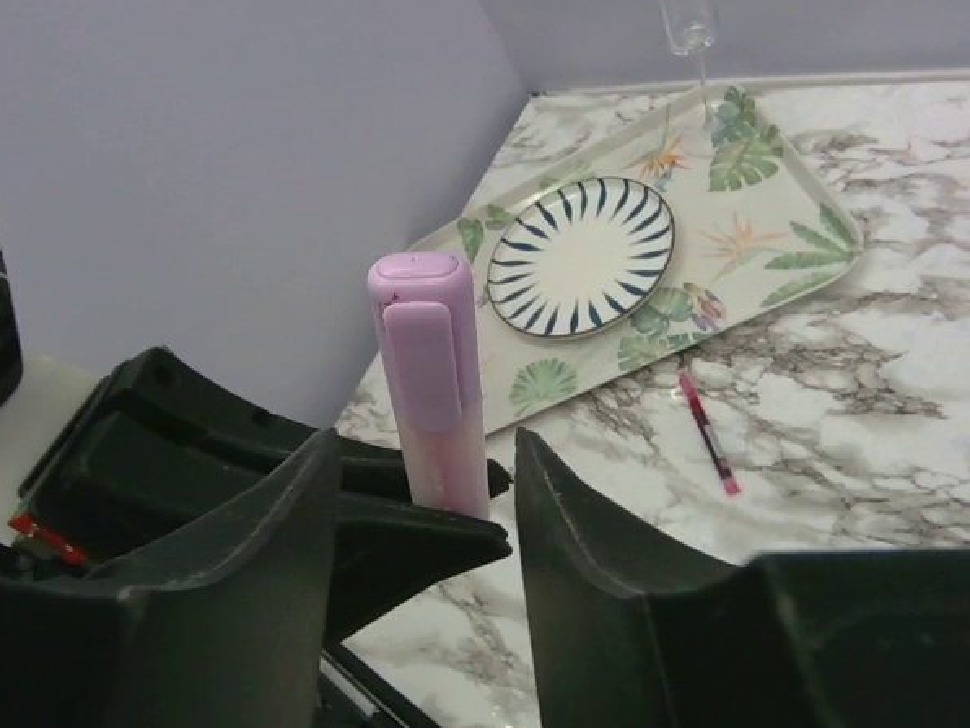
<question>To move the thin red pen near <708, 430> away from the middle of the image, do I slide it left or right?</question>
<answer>right</answer>
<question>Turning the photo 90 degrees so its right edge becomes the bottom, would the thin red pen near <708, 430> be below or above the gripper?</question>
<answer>below</answer>
